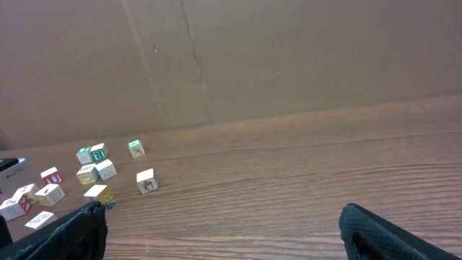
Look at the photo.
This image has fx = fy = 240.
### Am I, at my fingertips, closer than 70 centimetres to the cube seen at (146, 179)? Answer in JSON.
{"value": true}

